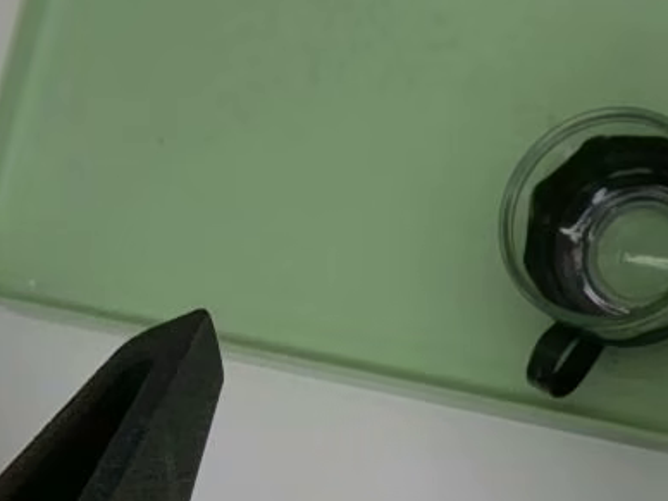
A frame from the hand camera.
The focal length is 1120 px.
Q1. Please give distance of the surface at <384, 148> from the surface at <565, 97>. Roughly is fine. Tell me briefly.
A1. approx 79 mm

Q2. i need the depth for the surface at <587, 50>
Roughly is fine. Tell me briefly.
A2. Looks like 439 mm.

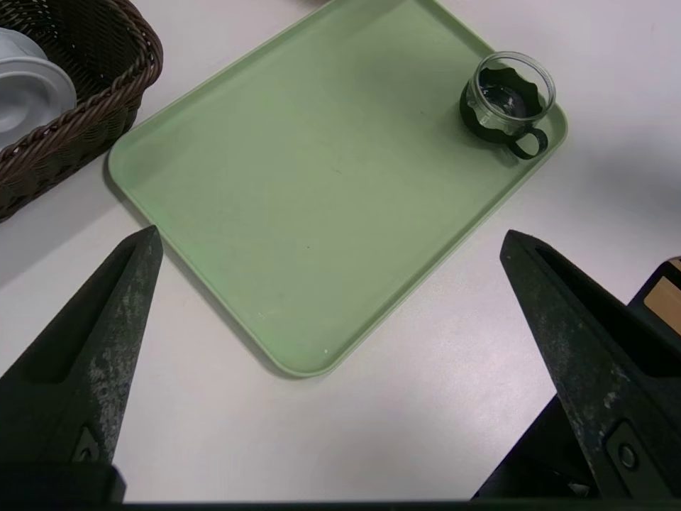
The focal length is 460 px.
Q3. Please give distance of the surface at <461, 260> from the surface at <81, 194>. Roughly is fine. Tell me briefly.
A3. approx 337 mm

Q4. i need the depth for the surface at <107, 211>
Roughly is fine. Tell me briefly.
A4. Looks like 375 mm.

